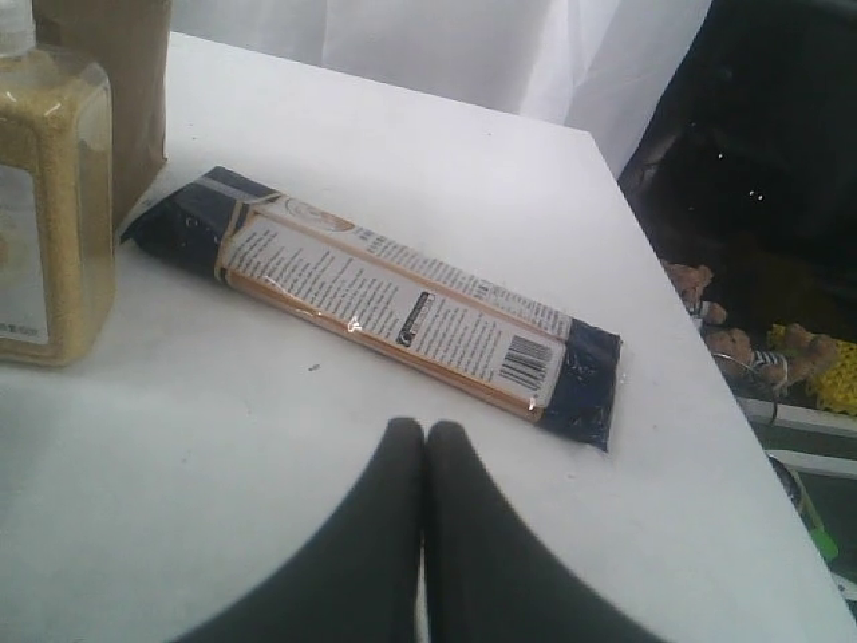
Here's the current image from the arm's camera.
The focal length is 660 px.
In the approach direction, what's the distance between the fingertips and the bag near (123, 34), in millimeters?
290 mm.
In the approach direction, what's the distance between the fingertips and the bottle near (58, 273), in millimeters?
166 mm.
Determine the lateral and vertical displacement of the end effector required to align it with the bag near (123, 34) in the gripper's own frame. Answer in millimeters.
162 mm to the left / 78 mm up.
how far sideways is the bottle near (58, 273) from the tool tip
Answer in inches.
6.0 in to the left.
